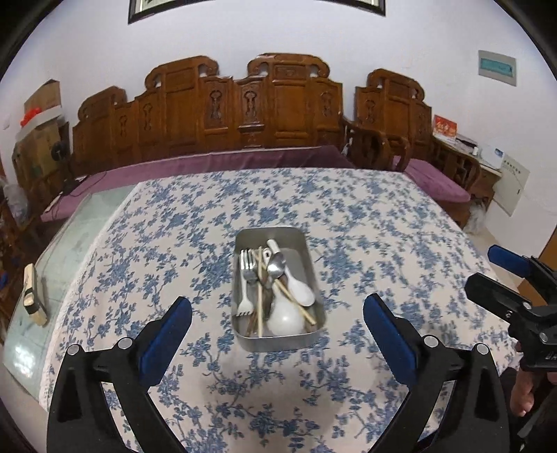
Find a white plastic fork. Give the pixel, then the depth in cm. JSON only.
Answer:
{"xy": [245, 304], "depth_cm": 32.3}

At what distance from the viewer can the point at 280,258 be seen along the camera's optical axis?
1.200 feet

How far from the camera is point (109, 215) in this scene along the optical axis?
1.709 feet

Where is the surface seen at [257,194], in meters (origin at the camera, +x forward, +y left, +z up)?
(0.591, 0.059, 0.119)

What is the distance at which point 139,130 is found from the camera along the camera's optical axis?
1.11 m

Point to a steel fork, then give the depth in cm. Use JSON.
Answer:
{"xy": [248, 266], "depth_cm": 37.8}

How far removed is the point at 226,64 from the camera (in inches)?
39.57

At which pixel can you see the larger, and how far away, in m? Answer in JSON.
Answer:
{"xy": [286, 316], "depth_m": 0.293}

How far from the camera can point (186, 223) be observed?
0.49m

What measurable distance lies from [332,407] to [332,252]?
29.0 centimetres

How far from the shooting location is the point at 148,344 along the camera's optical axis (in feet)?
0.22

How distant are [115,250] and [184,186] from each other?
319 mm

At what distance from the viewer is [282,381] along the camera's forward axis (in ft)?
0.77

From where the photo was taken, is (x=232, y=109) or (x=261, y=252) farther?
(x=232, y=109)

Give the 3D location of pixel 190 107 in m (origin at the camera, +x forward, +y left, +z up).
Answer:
(1.104, 0.558, 0.824)

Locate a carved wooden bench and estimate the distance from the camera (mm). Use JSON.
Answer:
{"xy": [243, 111], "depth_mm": 1158}

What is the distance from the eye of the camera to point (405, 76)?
1.03 metres

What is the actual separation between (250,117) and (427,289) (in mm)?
1281

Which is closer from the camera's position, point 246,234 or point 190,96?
point 246,234

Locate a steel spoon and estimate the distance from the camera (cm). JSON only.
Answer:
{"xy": [276, 266], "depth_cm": 36.0}

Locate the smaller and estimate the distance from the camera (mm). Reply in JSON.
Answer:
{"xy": [300, 291], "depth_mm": 332}

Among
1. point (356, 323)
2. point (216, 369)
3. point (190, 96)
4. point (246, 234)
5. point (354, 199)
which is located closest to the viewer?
point (216, 369)

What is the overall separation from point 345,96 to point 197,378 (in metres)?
1.60
